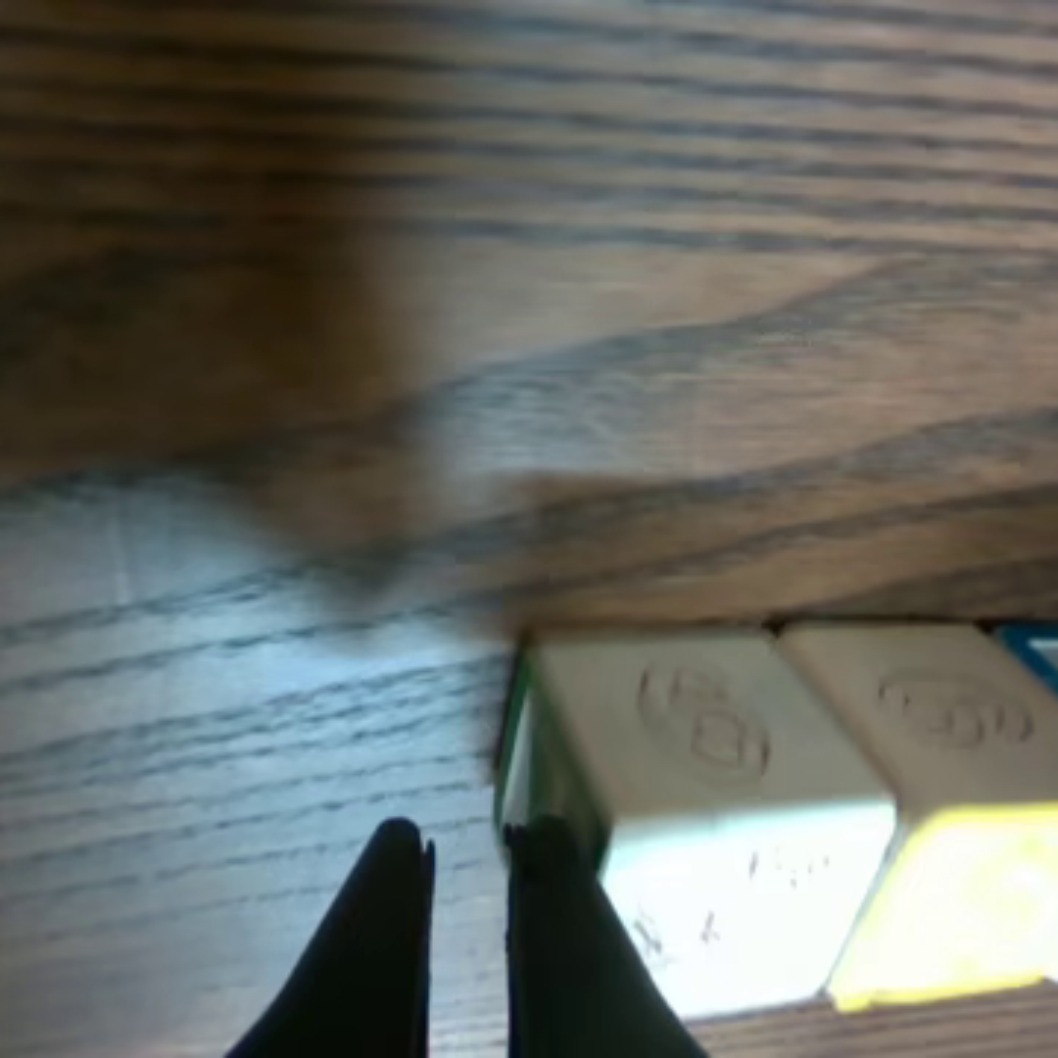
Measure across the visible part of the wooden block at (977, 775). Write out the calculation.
True size ≈ 4.1 cm
Edge pixels: (956, 626), (1007, 984)
Apparent size = √((1007 - 956)² + (984 - 626)²) = 362 px
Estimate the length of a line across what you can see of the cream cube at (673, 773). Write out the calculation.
True size ≈ 4.4 cm
Edge pixels: (547, 639), (839, 950)
Apparent size = √((839 - 547)² + (950 - 639)²) = 427 px
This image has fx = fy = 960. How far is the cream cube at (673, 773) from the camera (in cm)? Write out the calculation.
Depth = focal length · true size / apparent size = 960 · 4.4 / 427 = 9.9 cm
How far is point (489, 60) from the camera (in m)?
0.080
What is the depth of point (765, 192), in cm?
8.9
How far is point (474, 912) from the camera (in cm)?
13.6
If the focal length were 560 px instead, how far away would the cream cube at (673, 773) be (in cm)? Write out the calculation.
Depth = focal length · true size / apparent size = 560 · 4.4 / 427 = 5.8 cm
